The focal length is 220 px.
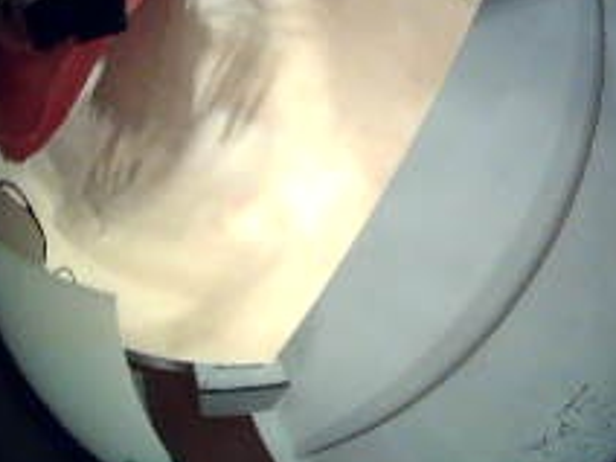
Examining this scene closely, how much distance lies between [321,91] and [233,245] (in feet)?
0.47

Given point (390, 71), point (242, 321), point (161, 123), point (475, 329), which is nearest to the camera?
point (161, 123)

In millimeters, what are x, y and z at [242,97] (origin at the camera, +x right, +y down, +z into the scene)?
(-47, -83, 124)

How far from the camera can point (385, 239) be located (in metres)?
0.74

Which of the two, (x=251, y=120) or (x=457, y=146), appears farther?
(x=457, y=146)

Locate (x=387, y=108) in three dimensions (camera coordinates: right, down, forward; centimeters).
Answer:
(7.0, -10.5, 16.2)

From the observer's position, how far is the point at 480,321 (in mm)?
466

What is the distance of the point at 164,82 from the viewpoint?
10.2 cm

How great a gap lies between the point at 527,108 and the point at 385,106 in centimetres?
58.7

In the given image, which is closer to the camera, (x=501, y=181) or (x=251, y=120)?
(x=251, y=120)

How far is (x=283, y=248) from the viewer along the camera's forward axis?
213 millimetres

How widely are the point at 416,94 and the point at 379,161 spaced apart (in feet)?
0.26

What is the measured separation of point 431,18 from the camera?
0.12 m

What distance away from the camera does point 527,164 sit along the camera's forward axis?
1.191 feet

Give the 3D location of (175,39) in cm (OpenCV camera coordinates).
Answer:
(-8.8, -10.2, 8.8)

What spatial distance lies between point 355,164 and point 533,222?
0.53 m

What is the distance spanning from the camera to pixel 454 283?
534 millimetres

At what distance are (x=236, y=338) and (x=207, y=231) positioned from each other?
0.17m

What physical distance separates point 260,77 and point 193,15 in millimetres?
60

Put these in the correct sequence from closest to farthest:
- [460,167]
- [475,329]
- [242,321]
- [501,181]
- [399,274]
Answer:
[242,321]
[501,181]
[475,329]
[460,167]
[399,274]

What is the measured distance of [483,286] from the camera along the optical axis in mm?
467

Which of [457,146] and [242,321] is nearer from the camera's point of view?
[242,321]

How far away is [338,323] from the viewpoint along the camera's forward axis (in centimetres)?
88.3
